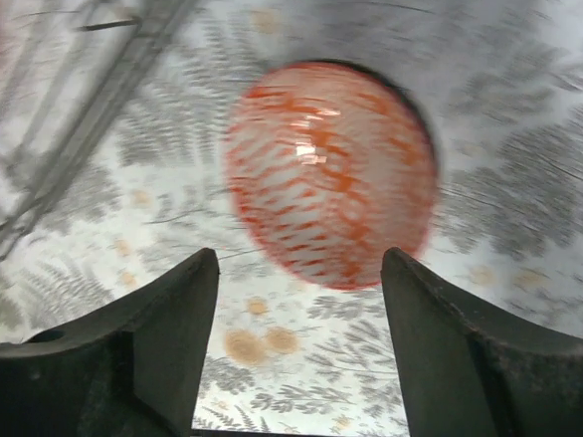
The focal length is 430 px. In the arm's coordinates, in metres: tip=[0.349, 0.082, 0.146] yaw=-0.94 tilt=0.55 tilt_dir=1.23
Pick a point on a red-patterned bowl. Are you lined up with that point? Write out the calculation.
Red-patterned bowl: pixel (333, 170)
Where the gripper would land: (354, 174)
Error right in the picture ≈ -0.011 m
Error up in the picture ≈ 0.000 m
Picture right, in the arm's axes = (cos(yaw), sin(yaw)) = (cos(-0.94), sin(-0.94)) = (0.590, -0.808)
Picture up, in the arm's axes = (-sin(yaw), cos(yaw)) = (0.808, 0.590)
Move = error right × picture right + error up × picture up = -0.011 × (0.590, -0.808) + 0.000 × (0.808, 0.590) = (-0.006, 0.009) m
New position = tip + move = (0.349, 0.082) + (-0.006, 0.009) = (0.343, 0.091) m
Distance to move = √((-0.006)² + 0.009²) = 0.011 m
Lined up (within 0.02 m)? 0.011 < 0.02, so yes
